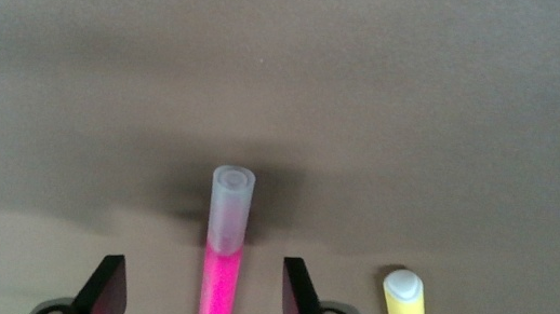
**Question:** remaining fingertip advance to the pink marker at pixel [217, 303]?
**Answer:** 2.7 cm

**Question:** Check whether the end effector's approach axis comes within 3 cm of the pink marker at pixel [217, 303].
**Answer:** yep

